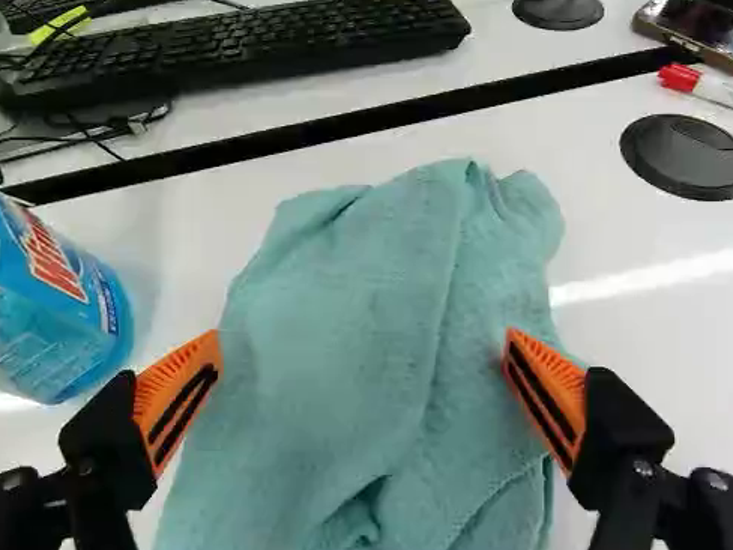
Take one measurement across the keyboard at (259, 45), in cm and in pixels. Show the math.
True size ≈ 42.6 cm
Endpoints: (17, 83), (461, 14)
Size in pixels = √((461 - 17)² + (83 - 14)²) = 449 px
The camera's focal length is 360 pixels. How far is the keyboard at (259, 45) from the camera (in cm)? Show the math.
Depth = focal length × true size / size in pixels = 360 × 42.6 / 449 = 34.2 cm
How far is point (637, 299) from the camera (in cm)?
21.0
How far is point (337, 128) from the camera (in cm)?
31.6
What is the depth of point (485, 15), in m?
0.378
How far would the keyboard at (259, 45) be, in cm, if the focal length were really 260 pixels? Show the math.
Depth = focal length × true size / size in pixels = 260 × 42.6 / 449 = 24.7 cm
